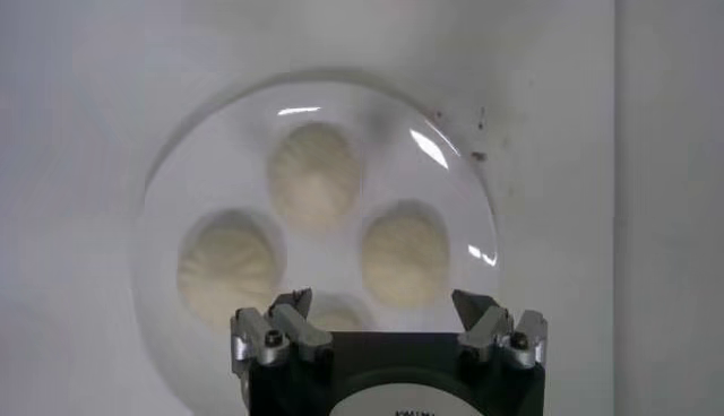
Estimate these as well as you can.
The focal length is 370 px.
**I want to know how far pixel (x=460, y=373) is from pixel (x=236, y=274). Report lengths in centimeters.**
24.0 centimetres

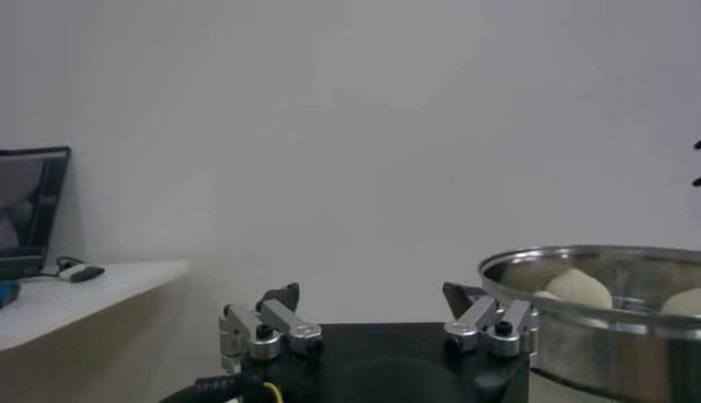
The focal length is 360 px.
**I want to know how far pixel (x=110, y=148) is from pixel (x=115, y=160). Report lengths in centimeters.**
2.5 centimetres

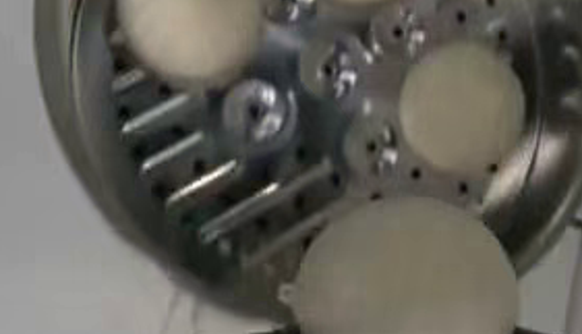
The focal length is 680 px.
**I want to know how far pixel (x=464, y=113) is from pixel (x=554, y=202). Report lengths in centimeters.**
6.9 centimetres

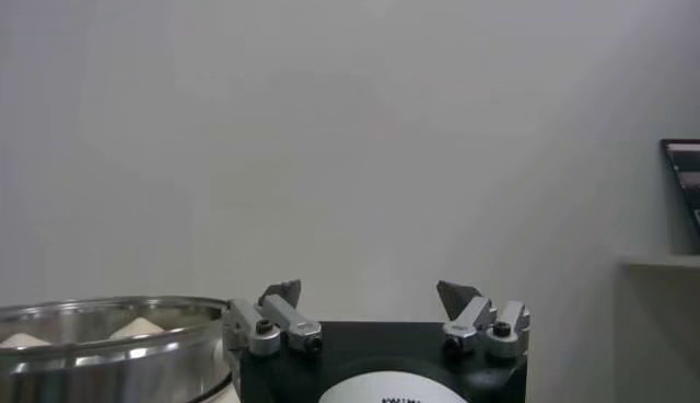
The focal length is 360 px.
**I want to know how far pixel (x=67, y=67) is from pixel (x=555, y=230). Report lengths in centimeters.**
104.0 centimetres

